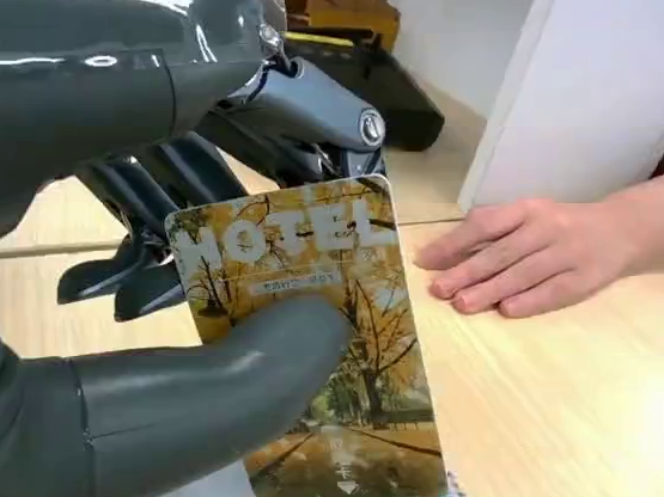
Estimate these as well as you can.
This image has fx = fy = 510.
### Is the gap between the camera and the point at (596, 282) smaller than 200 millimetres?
no

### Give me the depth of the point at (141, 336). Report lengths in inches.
8.9

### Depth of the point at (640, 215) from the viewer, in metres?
0.355

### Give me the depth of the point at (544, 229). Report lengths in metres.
0.318

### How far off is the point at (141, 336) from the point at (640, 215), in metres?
0.333

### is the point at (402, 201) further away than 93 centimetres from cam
no

